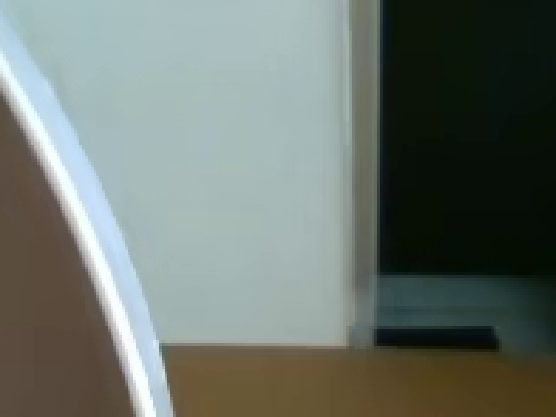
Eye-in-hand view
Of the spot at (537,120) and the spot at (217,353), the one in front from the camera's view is the spot at (537,120).
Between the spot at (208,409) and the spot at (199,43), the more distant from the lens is the spot at (208,409).
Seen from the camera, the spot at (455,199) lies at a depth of 74.6 cm.
